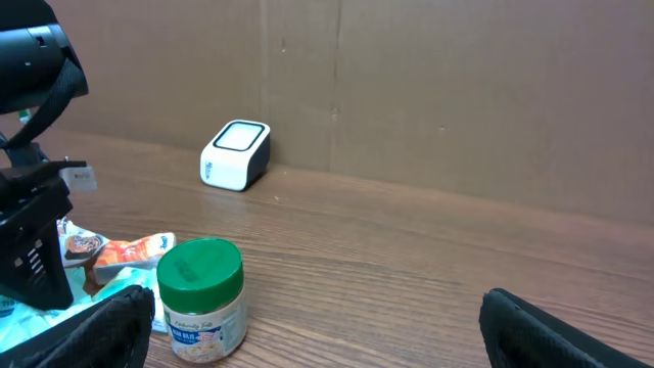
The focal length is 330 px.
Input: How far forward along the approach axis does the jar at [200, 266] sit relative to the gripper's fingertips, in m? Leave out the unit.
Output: 0.137
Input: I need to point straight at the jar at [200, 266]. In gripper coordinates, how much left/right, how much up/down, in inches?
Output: left: 3.9, then down: 3.8
